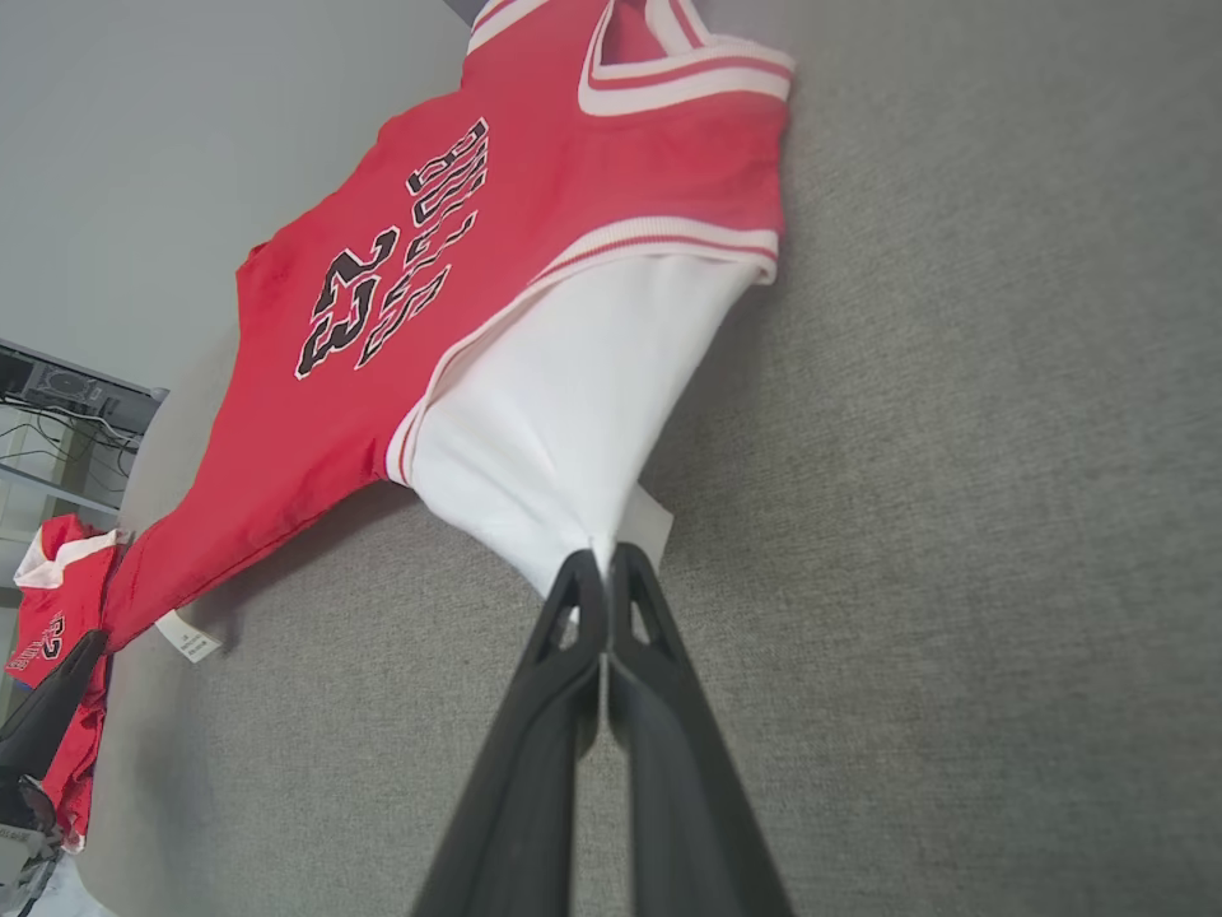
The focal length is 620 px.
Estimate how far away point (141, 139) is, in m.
0.641
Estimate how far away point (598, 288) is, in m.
0.158
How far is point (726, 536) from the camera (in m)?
0.164
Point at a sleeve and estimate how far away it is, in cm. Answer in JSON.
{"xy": [559, 434], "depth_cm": 14.1}
